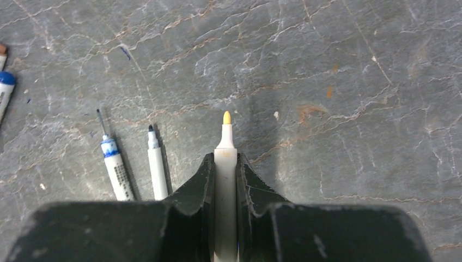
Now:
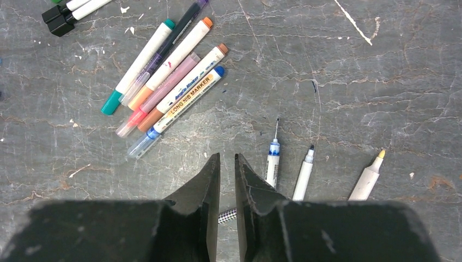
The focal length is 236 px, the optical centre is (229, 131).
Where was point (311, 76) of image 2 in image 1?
[116, 41]
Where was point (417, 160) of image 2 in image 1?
[275, 95]
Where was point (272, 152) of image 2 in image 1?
[105, 152]
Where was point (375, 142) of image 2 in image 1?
[221, 91]
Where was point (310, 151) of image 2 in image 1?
[150, 134]
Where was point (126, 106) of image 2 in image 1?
out of view
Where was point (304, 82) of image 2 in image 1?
[112, 51]
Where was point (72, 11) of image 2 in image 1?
out of view
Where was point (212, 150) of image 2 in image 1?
[47, 178]
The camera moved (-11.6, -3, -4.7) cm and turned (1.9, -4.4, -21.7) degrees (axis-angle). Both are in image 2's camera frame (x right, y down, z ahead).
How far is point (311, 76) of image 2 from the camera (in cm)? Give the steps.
Match in image 1: (116, 41)
Lens distortion: small
With the camera's turn undone = (116, 41) rotated by (-1.9, 4.4, 21.7) degrees = (176, 21)
Shift in x = 176 − 311 = -135 px
Pixels from centre = 176 − 229 = -53 px
Depth = (focal length × move right − pixels from centre × move ahead) / shift = (236 × (-11.6) − (-53) × (-4.7)) / (-135) = (-2737.6 − 249.1) / (-135) = -2986.7 / (-135) = 22.1 cm
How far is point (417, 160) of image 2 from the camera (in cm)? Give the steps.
Match in image 1: (275, 95)
Lens distortion: small
With the camera's turn undone = (275, 95) rotated by (-1.9, 4.4, 21.7) degrees = (302, 125)
Shift in x = 302 − 417 = -115 px
Pixels from centre = 302 − 229 = 73 px
Depth = (focal length × move right − pixels from centre × move ahead) / shift = (236 × (-11.6) − 73 × (-4.7)) / (-115) = (-2737.6 − (-343.1)) / (-115) = -2394.5 / (-115) = 20.8 cm
